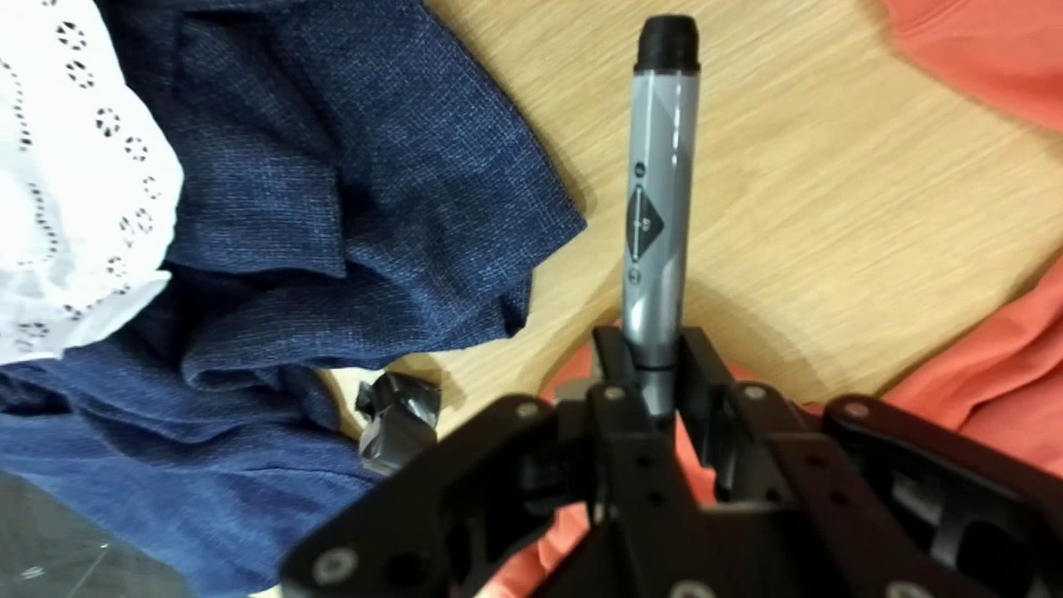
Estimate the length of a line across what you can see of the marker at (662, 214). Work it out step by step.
True span ≈ 1.5 cm
Edge pixels: (626, 212), (688, 216)
Apparent span = √((688 - 626)² + (216 - 212)²) = 62 px
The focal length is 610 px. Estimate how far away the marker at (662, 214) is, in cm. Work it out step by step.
Depth = focal length × true span / apparent span = 610 × 1.5 / 62 = 14.8 cm
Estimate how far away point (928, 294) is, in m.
0.38
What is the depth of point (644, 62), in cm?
13.2
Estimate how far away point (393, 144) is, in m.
0.35
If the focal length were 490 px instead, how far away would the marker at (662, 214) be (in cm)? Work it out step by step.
Depth = focal length × true span / apparent span = 490 × 1.5 / 62 = 11.9 cm
